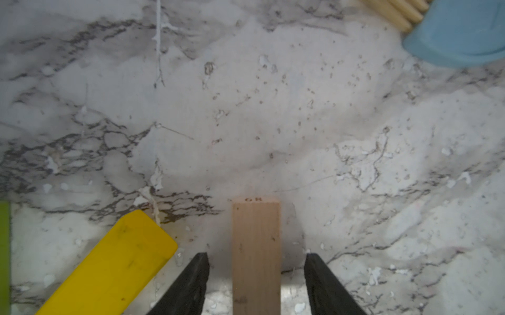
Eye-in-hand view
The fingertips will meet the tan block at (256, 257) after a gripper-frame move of 0.0 cm to the right, 1.1 cm up and 0.6 cm back.
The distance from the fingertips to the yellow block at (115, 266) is 6.7 cm.
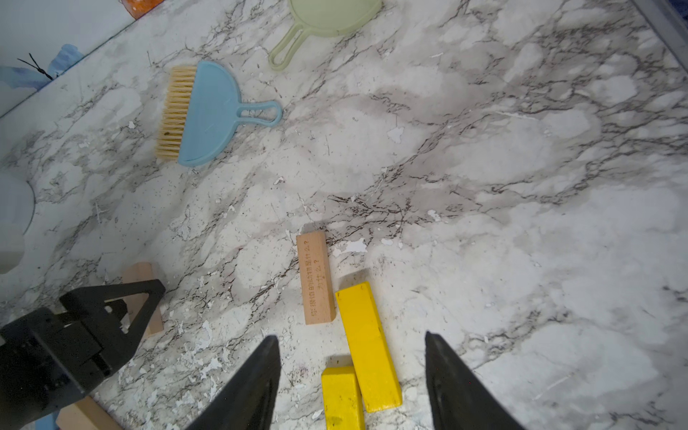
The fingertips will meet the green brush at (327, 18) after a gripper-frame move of 2.3 cm to the left, 14.8 cm up and 26.1 cm forward.
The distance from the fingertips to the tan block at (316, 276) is 12.6 cm.
